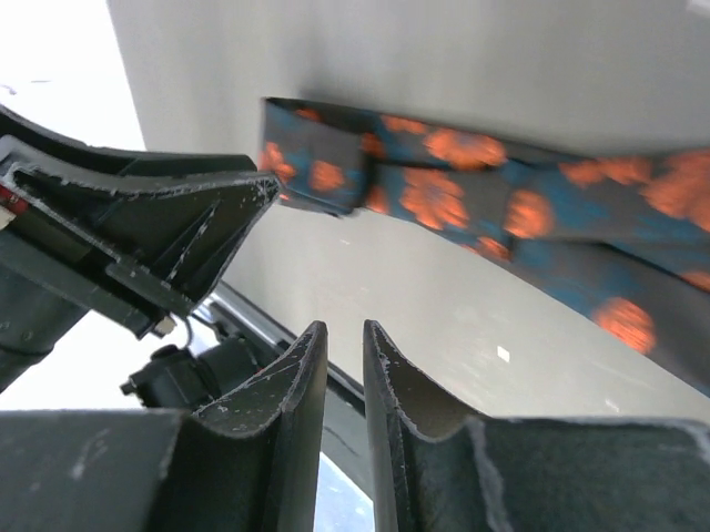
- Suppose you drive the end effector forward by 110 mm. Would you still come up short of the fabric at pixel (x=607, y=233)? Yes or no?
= No.
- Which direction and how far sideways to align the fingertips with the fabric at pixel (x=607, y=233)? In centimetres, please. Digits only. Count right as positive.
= +10.8
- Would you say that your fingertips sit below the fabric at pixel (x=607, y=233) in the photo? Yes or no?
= Yes.
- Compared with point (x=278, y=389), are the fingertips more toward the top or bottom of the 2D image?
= Top.
